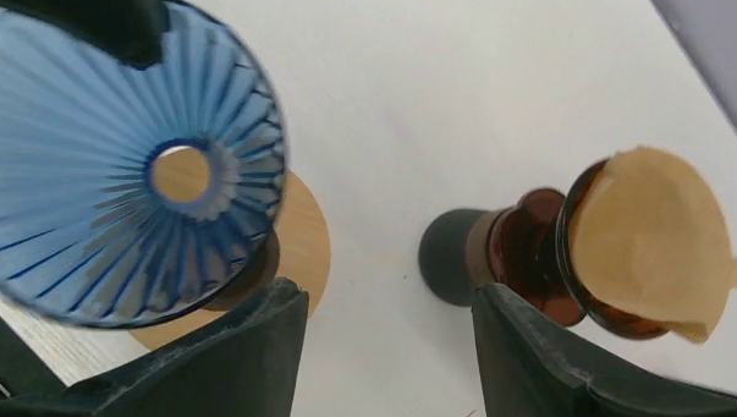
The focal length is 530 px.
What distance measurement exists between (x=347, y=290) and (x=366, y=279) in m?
0.019

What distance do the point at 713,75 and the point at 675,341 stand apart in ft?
1.059

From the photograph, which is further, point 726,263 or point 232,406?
point 726,263

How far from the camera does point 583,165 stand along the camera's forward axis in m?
0.546

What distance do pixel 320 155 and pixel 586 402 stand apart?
40.8 centimetres

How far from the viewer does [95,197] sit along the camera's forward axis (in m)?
0.174

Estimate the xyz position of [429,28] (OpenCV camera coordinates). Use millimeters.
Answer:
(60, -173, 510)

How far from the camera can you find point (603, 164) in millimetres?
289

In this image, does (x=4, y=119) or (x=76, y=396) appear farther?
(x=4, y=119)

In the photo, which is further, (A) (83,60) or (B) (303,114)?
(B) (303,114)

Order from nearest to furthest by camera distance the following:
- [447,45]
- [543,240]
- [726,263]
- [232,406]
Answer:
[232,406] < [726,263] < [543,240] < [447,45]

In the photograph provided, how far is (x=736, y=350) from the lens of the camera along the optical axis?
22.79 inches

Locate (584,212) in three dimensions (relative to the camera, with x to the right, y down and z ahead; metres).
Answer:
(0.114, 0.002, 0.272)

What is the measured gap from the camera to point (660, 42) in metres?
0.604

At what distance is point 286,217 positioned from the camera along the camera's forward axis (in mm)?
302

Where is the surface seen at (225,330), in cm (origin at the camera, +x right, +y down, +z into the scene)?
(-2.7, 2.3, 10.0)

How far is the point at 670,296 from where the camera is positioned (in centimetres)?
28.6

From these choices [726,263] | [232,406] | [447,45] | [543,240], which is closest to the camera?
[232,406]

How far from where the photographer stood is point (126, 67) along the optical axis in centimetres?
16.7

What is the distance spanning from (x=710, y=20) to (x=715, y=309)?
1.477 feet

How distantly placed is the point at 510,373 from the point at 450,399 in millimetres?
389

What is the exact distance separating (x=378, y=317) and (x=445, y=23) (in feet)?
0.951

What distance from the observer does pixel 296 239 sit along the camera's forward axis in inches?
11.91
